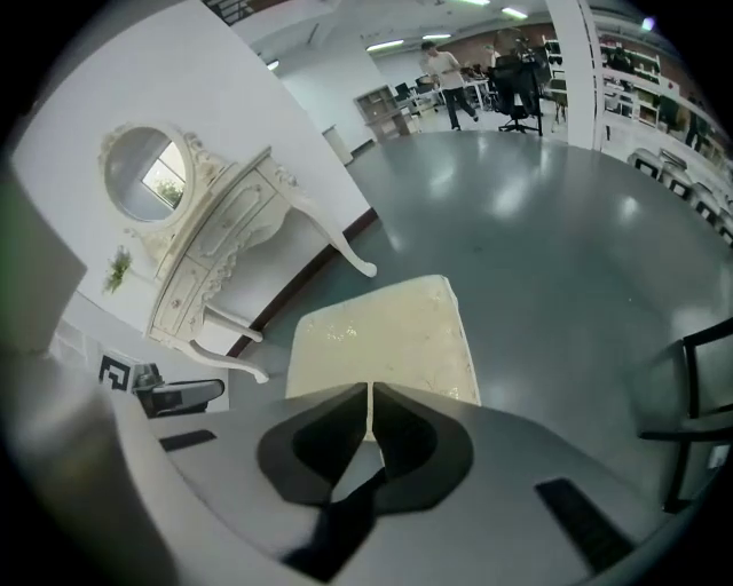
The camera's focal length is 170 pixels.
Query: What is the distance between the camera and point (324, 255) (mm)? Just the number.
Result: 1213
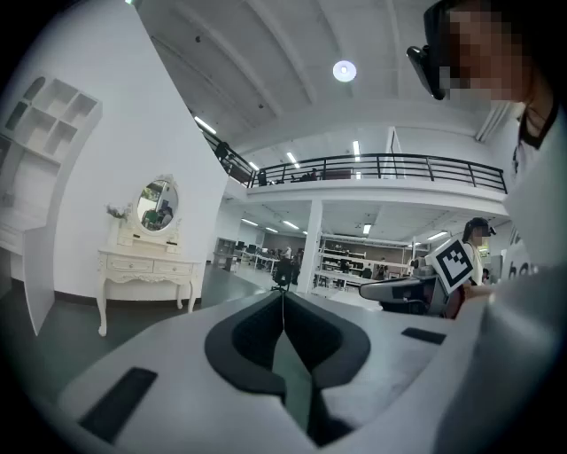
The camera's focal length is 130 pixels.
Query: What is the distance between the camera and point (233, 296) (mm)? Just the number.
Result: 2284
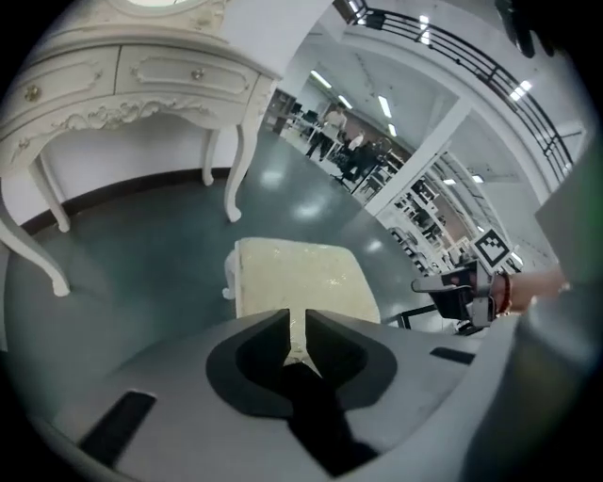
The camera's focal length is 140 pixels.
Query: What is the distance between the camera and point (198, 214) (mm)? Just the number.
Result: 702
